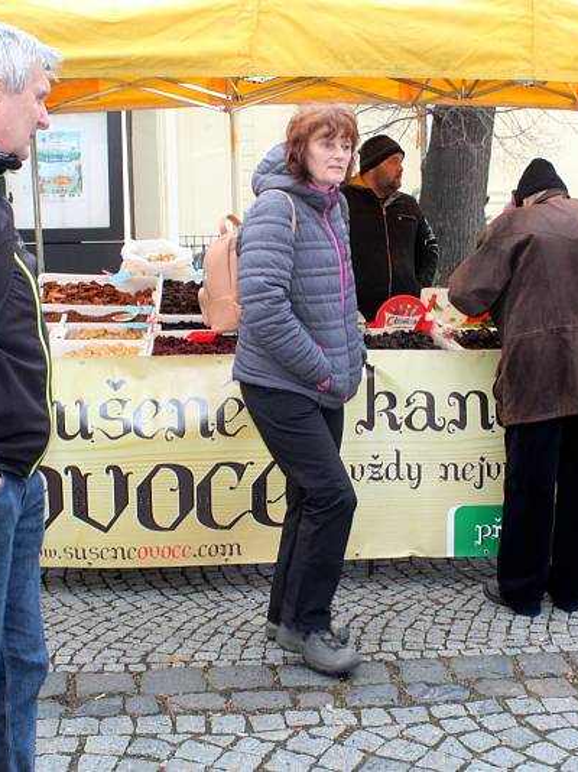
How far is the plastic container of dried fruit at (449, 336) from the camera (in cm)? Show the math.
Edge pixels: (432, 324), (463, 349)
Actual size: about 18.2 cm
Size in the image = sqrt((463 - 432)^2 + (349 - 324)^2) = 40 px
Focal length: about 1050 px
Distance from the camera = focal length * actual size / size in the image = 1050 * 18.2 / 40 = 477.8 cm
